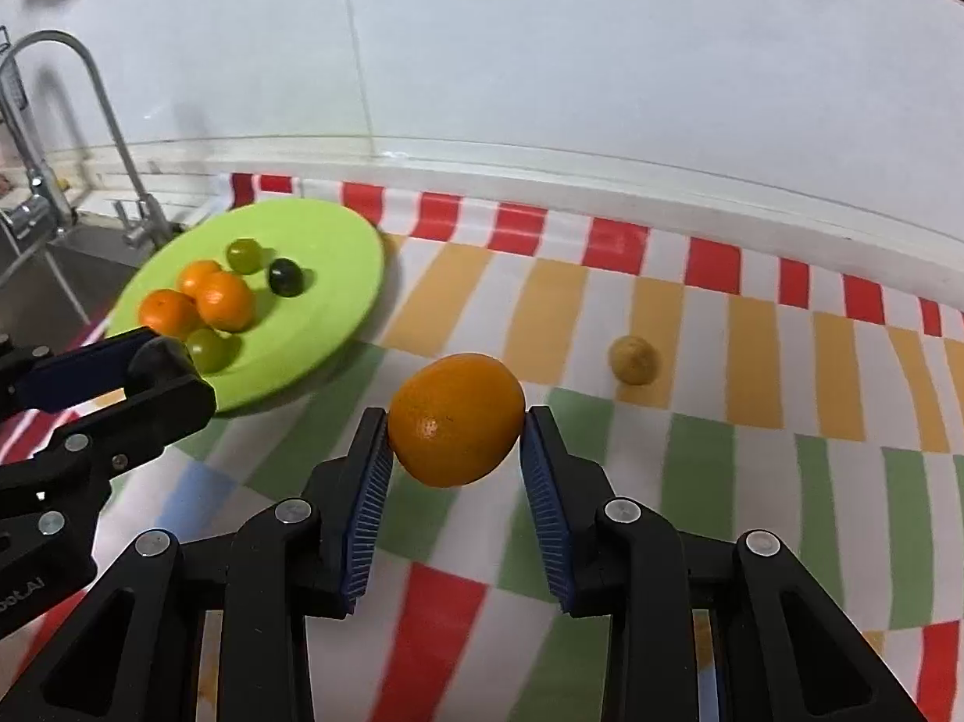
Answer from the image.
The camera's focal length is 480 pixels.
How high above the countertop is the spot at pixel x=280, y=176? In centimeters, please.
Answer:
~2.7 cm
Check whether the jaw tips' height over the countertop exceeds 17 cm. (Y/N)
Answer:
N
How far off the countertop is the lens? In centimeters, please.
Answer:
~21.4 cm
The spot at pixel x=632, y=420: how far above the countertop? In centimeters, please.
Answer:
~0.0 cm
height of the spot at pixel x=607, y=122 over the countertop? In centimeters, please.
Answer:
~8.7 cm
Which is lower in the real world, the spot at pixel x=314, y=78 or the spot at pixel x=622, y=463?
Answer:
the spot at pixel x=622, y=463
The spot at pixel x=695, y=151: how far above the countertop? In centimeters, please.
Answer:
~7.5 cm
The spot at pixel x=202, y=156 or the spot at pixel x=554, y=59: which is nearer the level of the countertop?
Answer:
the spot at pixel x=202, y=156
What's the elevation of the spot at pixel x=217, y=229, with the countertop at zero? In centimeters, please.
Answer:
~1.7 cm
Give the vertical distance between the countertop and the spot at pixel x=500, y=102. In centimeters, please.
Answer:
~9.4 cm
